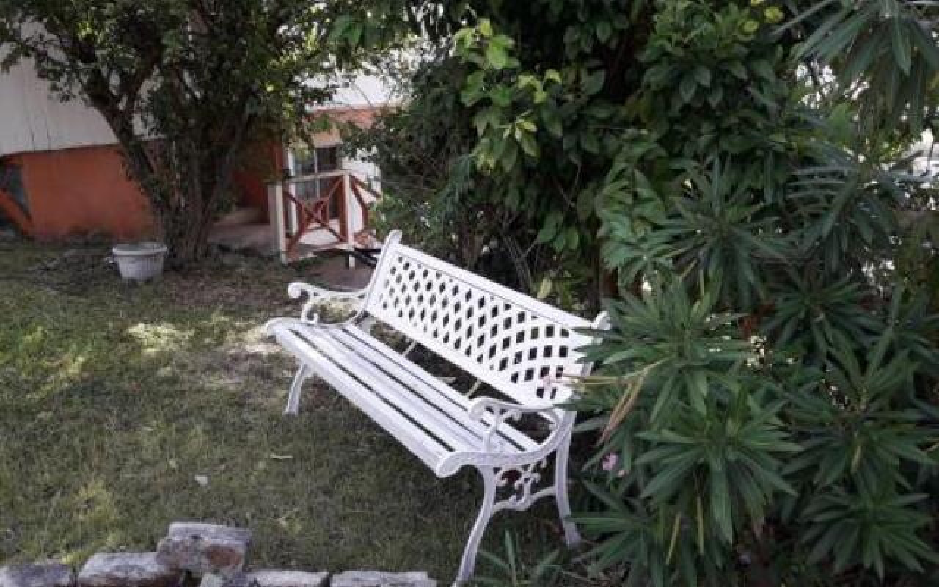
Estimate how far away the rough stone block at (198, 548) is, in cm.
297.5
